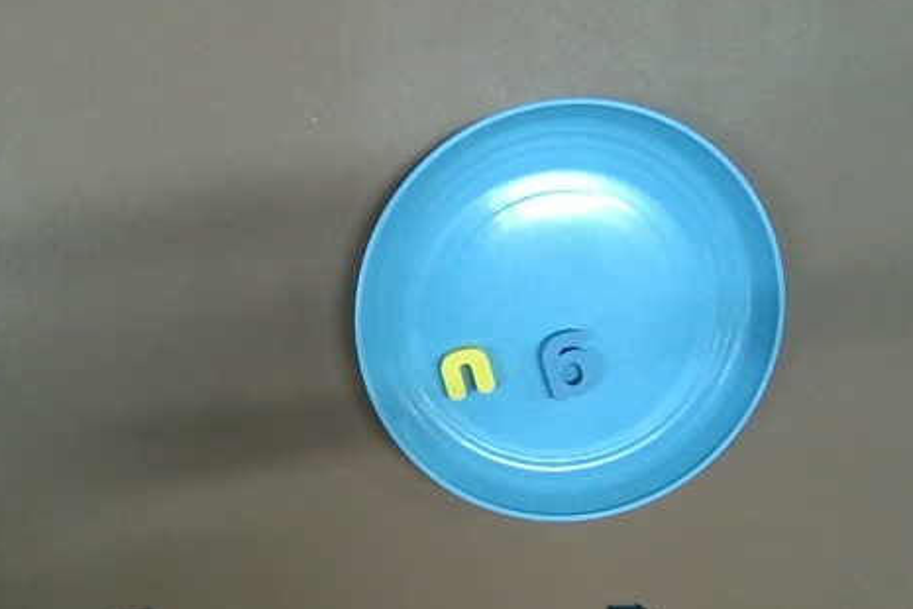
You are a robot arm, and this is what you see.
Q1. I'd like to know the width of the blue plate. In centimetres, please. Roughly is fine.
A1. about 20 centimeters

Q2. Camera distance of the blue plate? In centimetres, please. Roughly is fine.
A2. about 36 centimeters

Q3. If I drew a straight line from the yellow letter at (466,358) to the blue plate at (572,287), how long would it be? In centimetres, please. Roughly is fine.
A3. about 6 centimeters

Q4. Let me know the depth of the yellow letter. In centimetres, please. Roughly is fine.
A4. about 37 centimeters

